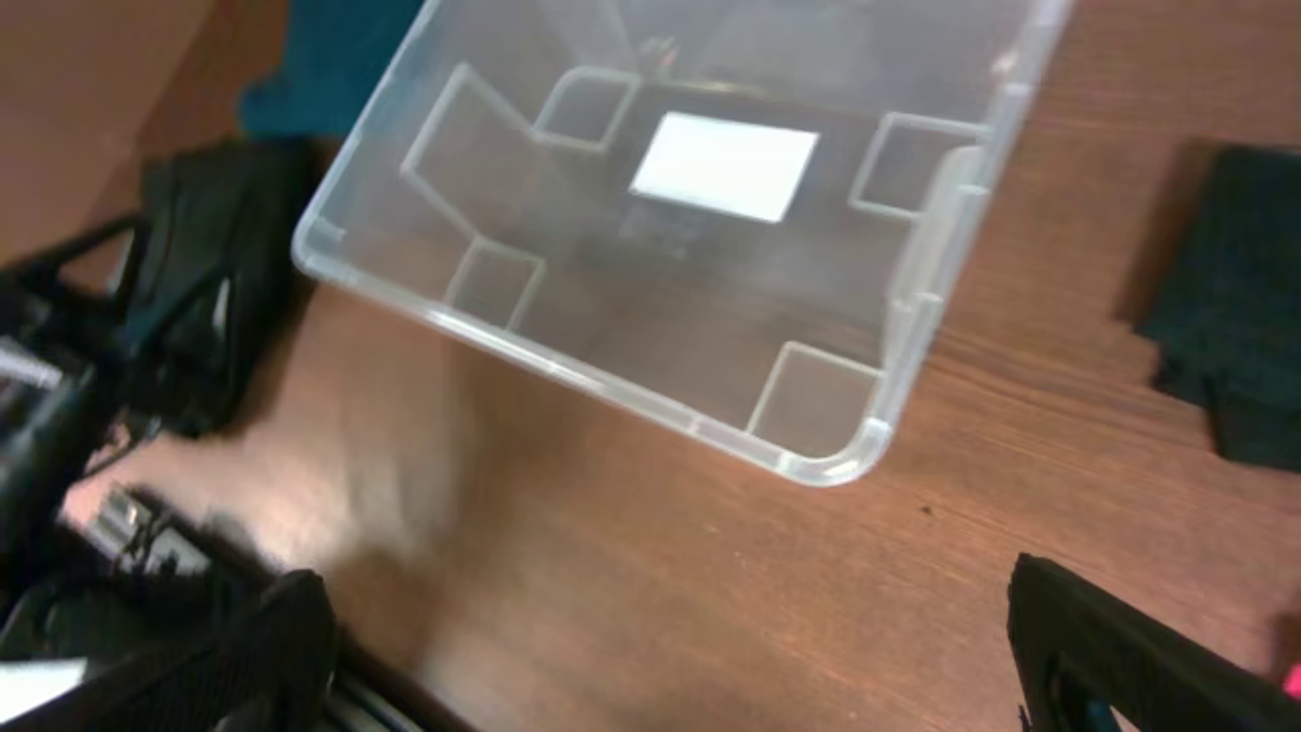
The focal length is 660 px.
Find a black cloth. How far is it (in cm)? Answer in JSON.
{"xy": [1222, 322], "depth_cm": 31.2}
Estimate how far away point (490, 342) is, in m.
0.350
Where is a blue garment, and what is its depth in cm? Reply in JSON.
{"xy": [346, 31], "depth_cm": 66.5}
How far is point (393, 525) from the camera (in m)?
0.497
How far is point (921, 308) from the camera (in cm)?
26.5
